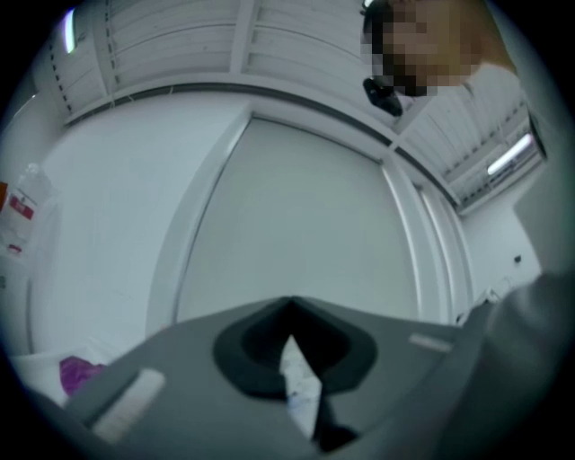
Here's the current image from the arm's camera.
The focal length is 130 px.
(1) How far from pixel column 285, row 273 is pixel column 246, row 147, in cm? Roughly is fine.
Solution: About 83 centimeters, straight-line.
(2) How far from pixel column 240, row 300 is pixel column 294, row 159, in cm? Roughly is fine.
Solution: About 91 centimeters, straight-line.
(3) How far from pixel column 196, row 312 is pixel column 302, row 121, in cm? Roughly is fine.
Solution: About 161 centimeters, straight-line.
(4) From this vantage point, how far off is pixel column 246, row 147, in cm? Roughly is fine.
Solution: About 81 centimeters.
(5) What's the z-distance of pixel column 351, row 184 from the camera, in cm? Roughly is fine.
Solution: Depth: 97 centimeters.
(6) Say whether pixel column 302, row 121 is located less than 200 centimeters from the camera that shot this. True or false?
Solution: True
